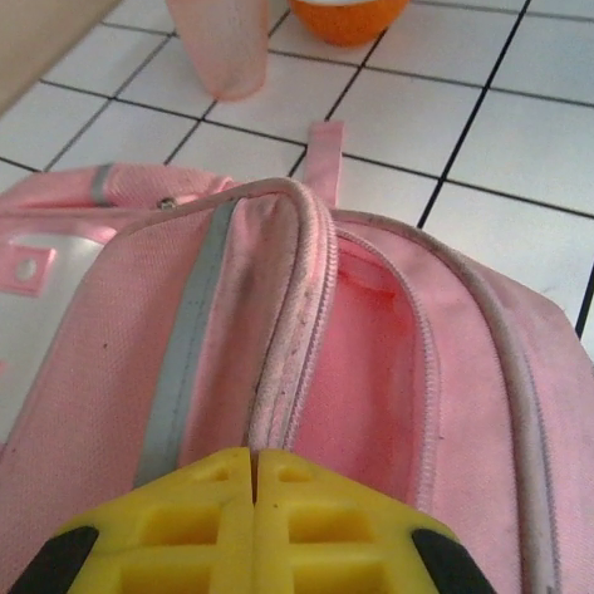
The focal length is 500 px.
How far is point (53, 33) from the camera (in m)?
0.527
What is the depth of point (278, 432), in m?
0.100
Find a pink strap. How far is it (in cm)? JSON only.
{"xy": [323, 161], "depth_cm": 36.3}
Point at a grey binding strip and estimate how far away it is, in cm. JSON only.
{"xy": [181, 362], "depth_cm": 12.6}
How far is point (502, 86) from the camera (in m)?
0.371
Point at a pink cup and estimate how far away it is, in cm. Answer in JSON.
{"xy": [220, 23], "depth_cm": 35.4}
